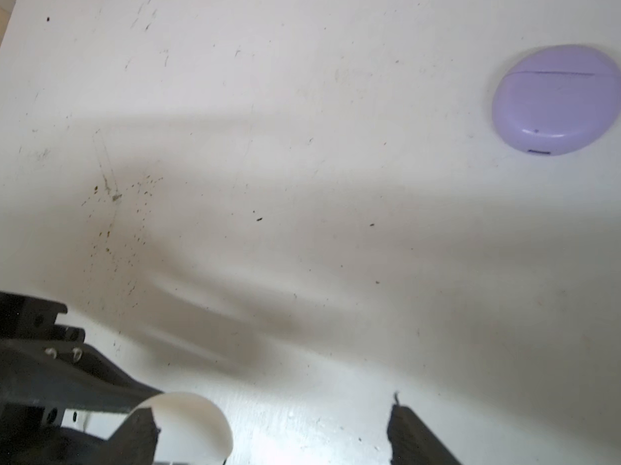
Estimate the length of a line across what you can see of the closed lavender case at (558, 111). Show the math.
Physical size ≈ 4.9 cm
Edge pixels: (558, 45), (558, 155)
Size in the image = 155 − 45 = 110 px
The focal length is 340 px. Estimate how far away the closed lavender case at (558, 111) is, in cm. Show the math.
Depth = focal length × physical size ÷ size in the image = 340 × 4.9 ÷ 110 = 15.1 cm
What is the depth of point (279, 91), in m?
0.250
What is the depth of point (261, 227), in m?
0.233
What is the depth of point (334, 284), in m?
0.203
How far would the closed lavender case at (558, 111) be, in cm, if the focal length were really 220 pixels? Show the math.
Depth = focal length × physical size ÷ size in the image = 220 × 4.9 ÷ 110 = 9.8 cm
